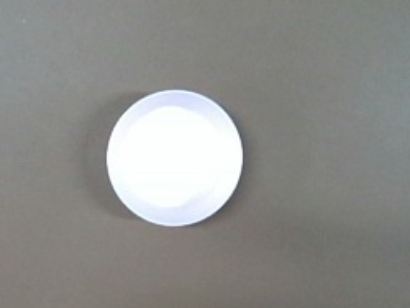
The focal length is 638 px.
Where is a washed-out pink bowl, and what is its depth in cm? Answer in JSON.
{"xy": [178, 159], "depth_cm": 59.1}
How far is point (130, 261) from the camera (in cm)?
62.4
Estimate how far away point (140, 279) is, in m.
0.63
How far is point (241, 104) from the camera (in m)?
0.59
